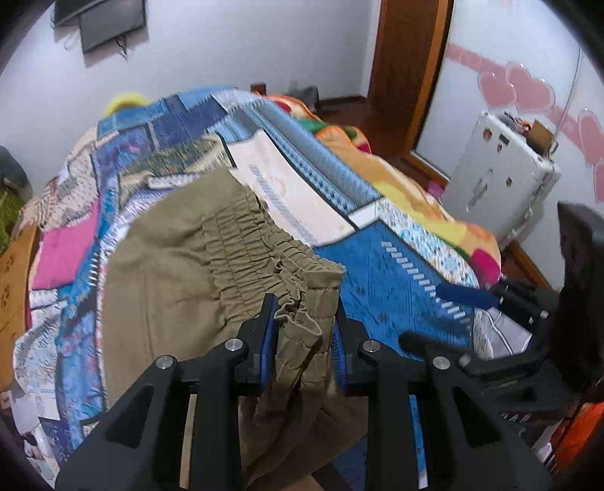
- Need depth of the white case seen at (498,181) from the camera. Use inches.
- I'd estimate 23.4in.
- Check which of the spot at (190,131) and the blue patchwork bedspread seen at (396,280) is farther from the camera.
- The spot at (190,131) is further away.
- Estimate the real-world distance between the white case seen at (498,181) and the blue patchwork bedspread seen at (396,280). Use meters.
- Just about 0.740m.
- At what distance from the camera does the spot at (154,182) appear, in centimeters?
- The spot at (154,182) sits about 29.8cm away.
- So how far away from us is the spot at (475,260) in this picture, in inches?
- About 9.8in from the camera.
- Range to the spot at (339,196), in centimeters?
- About 34.6cm from the camera.
